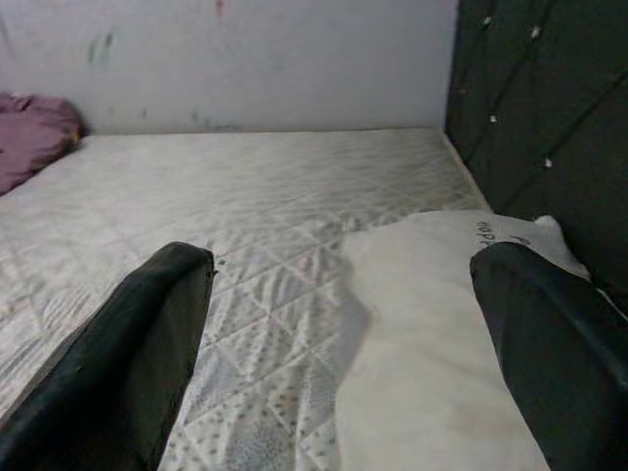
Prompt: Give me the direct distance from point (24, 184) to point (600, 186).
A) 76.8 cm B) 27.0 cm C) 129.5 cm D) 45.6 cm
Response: C

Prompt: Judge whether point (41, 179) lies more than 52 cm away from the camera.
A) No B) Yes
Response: B

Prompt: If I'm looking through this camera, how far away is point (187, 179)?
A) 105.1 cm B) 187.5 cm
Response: A

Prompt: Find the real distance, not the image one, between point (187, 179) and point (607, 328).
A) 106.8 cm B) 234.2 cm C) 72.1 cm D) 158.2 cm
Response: A

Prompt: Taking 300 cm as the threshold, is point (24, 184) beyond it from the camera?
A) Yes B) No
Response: B

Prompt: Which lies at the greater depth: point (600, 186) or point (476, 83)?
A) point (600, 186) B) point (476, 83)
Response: B

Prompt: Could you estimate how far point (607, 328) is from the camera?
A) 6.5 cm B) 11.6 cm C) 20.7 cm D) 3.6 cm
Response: A

